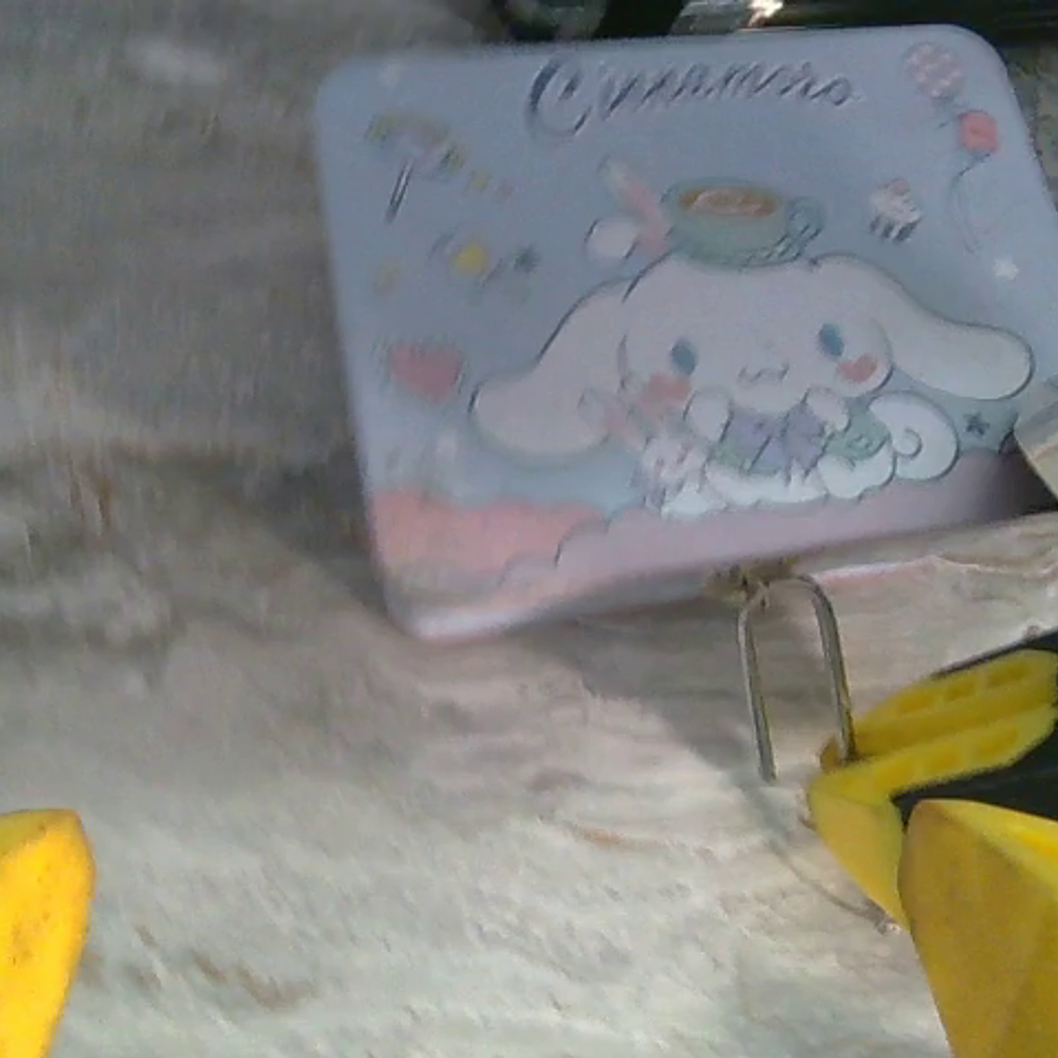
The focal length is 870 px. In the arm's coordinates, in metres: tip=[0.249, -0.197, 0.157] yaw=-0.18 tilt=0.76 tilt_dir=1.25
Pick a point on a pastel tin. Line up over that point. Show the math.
Pastel tin: at (691, 307)
Spot straight below the gripper: (425, 823)
Offset right in the picture ≈ 0.052 m
Offset up in the picture ≈ 0.110 m
Picture right, in the arm's axes = (cos(yaw), sin(yaw)) = (cos(-0.18), sin(-0.18)) = (0.984, -0.179)
Picture up, in the arm's axes = (-sin(yaw), cos(yaw)) = (0.179, 0.984)
Move = offset right * picture right + offset up * picture up = 0.052 * (0.984, -0.179) + 0.110 * (0.179, 0.984) = (0.071, 0.099) m
Target = tip + move = (0.249, -0.197) + (0.071, 0.099) = (0.320, -0.098) m
Distance to move = sqrt(0.071^2 + 0.099^2) = 0.122 m
Lined up already (within 0.02 m)? 0.122 >= 0.02, so no
